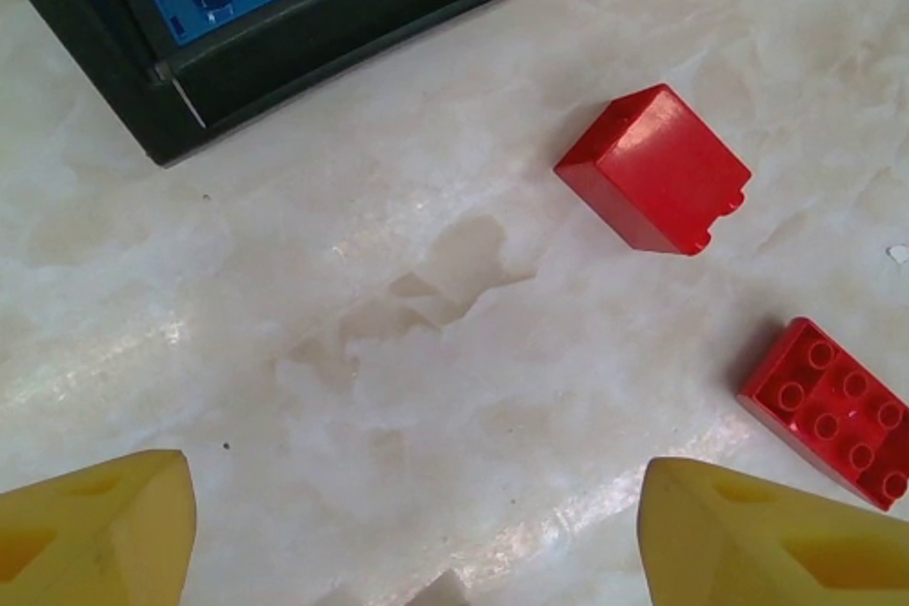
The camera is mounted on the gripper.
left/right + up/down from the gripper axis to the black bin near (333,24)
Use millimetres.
left by 21 millimetres, up by 40 millimetres
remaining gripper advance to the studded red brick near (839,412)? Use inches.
4.3 inches
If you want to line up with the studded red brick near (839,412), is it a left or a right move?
right
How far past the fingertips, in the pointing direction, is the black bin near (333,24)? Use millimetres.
113 millimetres
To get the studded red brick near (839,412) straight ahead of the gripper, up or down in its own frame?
down
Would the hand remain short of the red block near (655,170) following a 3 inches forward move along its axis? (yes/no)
yes
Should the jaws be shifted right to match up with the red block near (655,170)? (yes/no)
yes
